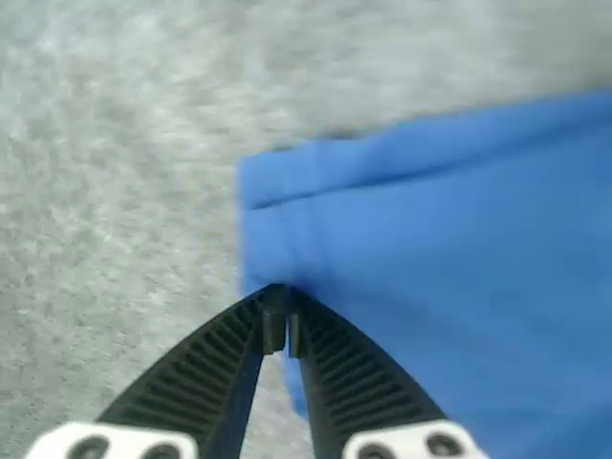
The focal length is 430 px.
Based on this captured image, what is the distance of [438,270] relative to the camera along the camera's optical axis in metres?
0.13

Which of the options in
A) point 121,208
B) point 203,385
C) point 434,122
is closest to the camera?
point 203,385

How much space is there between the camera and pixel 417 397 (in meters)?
0.09

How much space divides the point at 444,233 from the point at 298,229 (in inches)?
1.67

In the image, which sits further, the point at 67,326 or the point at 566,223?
the point at 67,326

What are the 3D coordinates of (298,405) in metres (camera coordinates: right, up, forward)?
(-0.006, -0.069, 0.170)

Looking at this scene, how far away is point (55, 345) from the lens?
160mm

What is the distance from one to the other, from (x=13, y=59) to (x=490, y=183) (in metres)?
0.14

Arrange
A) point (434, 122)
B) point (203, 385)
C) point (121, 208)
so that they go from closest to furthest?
point (203, 385) < point (434, 122) < point (121, 208)

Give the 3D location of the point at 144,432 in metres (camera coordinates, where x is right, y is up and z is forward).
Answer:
(-0.029, -0.035, 0.075)

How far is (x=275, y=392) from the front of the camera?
168 millimetres

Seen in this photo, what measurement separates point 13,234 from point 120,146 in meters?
0.05

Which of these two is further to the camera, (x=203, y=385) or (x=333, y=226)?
(x=333, y=226)

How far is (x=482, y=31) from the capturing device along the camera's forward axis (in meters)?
0.12

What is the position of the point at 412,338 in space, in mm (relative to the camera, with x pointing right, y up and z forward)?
(32, -35, 140)

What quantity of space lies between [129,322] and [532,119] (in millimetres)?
145

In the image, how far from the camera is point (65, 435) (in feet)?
0.23

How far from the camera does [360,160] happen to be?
0.12m

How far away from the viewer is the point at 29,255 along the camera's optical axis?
5.66 inches

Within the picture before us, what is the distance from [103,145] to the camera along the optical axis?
0.420ft

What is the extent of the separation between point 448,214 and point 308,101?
0.05 metres

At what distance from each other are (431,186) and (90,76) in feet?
0.33
